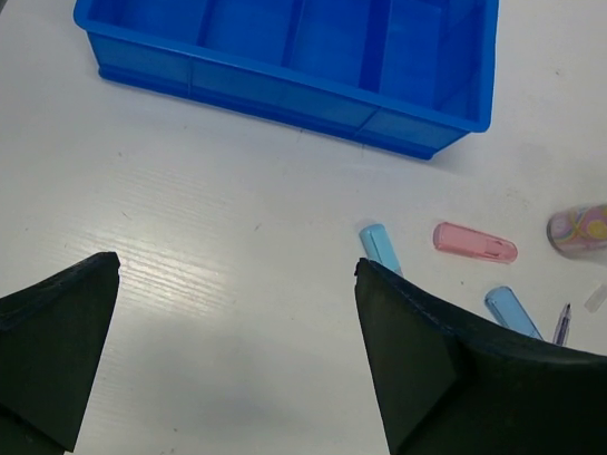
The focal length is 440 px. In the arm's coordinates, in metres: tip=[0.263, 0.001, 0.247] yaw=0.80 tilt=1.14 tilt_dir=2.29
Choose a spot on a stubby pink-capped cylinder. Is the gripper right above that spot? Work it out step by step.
Stubby pink-capped cylinder: at (450, 238)
Going straight down, the gripper lands at: (197, 305)
Gap right in the picture ≈ 0.236 m
Gap up in the picture ≈ 0.065 m
Picture right, in the arm's axes = (cos(yaw), sin(yaw)) = (cos(0.80), sin(0.80)) = (0.697, 0.717)
Picture up, in the arm's axes = (-sin(yaw), cos(yaw)) = (-0.717, 0.697)
Move = gap right * picture right + gap up * picture up = 0.236 * (0.697, 0.717) + 0.065 * (-0.717, 0.697) = (0.118, 0.215) m
Target = tip + move = (0.263, 0.001) + (0.118, 0.215) = (0.381, 0.216) m
Distance to move = sqrt(0.118^2 + 0.215^2) = 0.245 m
Lined up (within 0.02 m)? 0.245 >= 0.02, so no
